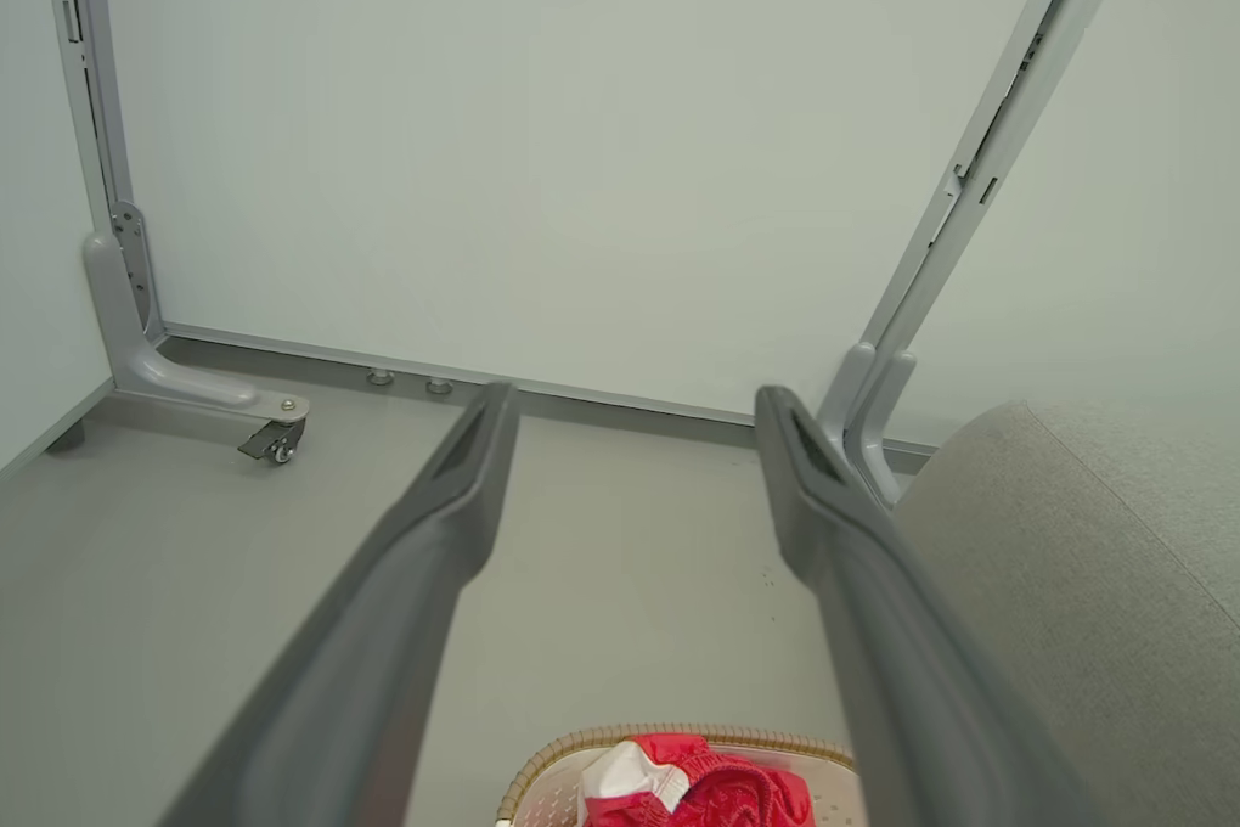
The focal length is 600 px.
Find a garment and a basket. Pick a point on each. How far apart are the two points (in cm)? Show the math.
Garment: at (664, 782), depth ≈ 37.3 cm
Basket: at (546, 788), depth ≈ 40.0 cm
Offset across the image ≈ 8.2 cm
Depth offset = 40.0 - 37.3 = 2.7 cm
Straight-line distance = sqrt(offset across the image^2 + depth offset^2) = sqrt(8.2^2 + 2.7^2) = 8.6 cm
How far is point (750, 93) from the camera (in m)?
0.671
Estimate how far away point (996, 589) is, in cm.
54.6
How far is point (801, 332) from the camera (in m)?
0.847
